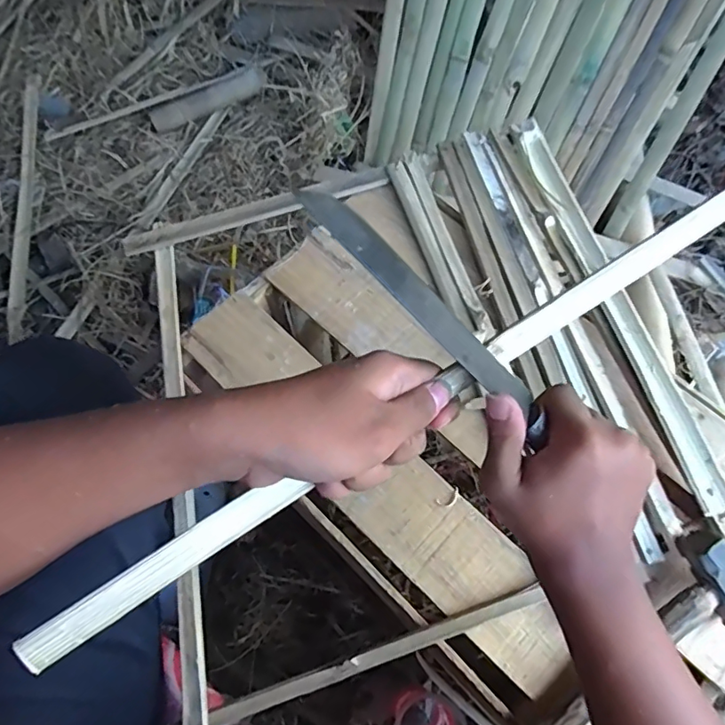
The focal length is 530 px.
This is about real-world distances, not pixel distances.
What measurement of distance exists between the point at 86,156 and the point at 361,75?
1.781 ft

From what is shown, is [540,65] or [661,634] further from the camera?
[540,65]

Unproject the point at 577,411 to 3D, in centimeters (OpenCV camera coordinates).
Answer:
(12.6, 3.0, 30.9)

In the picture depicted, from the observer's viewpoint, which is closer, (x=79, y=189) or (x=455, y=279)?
(x=455, y=279)

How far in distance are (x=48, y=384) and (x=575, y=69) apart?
82.4 cm

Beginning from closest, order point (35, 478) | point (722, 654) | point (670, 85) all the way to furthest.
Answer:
1. point (35, 478)
2. point (722, 654)
3. point (670, 85)

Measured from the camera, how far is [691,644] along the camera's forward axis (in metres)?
0.451

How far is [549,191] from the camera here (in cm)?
62.8

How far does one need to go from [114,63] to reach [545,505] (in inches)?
49.15

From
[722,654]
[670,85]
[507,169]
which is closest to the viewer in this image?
[722,654]

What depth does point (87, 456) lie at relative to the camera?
0.872 ft

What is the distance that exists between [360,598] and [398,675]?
116 millimetres

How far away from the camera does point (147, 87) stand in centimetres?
111.3

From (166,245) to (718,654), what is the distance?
0.669 metres

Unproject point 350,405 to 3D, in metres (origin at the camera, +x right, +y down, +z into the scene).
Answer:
(-0.006, 0.022, 0.264)

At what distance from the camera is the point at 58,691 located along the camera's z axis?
0.347 m

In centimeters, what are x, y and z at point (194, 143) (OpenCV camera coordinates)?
(-33.1, -42.6, 106.5)

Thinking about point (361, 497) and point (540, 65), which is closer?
point (361, 497)

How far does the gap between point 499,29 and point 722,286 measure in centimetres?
53.3

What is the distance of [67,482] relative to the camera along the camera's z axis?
265 millimetres

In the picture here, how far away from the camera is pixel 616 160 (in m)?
0.853

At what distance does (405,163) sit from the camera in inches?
25.75

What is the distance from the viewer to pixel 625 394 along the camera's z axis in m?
0.537
